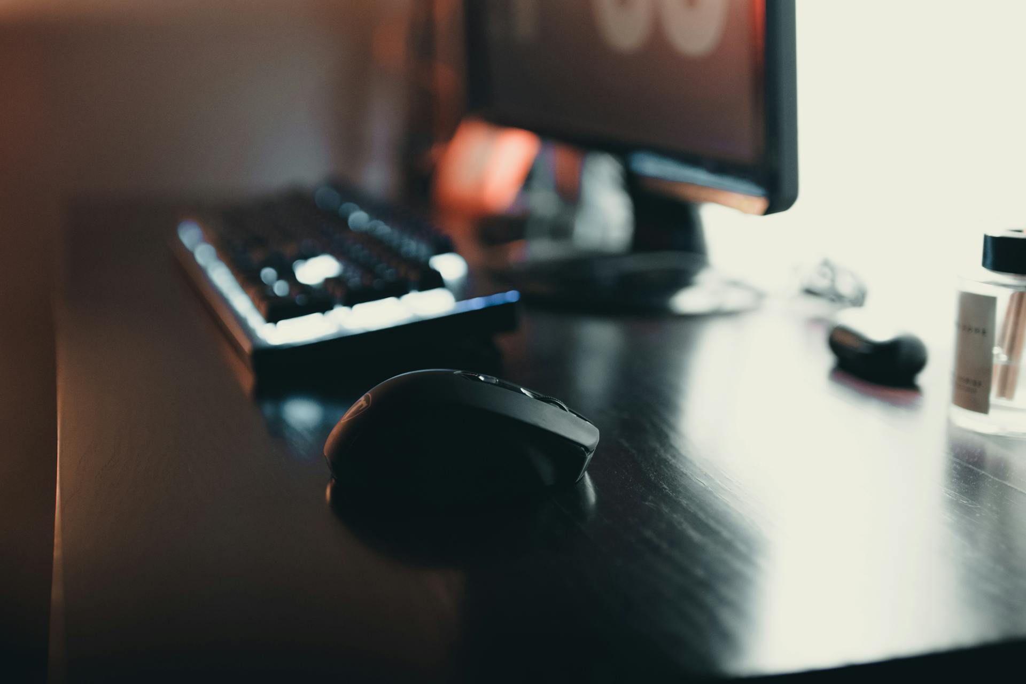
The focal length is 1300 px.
(1) Please compare the bottle label and point (559, 56) and say which is nearer to the camera.
Solution: bottle label
(2) Please compare the black wireless mouse and the computer keyboard and say which is nearer to the camera.
Solution: black wireless mouse
(3) Please compare the monitor stand and point (977, 398) and say which is nearer to the camera.
Solution: point (977, 398)
(4) Please compare point (736, 131) and point (472, 442) and say which is nearer to the camera.
Solution: point (472, 442)
(5) How far apart, point to point, are point (736, 131) and the bottle label @ (974, 352) (metres)? Just the number.
Solution: 0.197
(6) how far is it the monitor stand @ (626, 270) to the black wireless mouse @ (458, 440)
(Unit: metres) Just the number.
Solution: 0.391
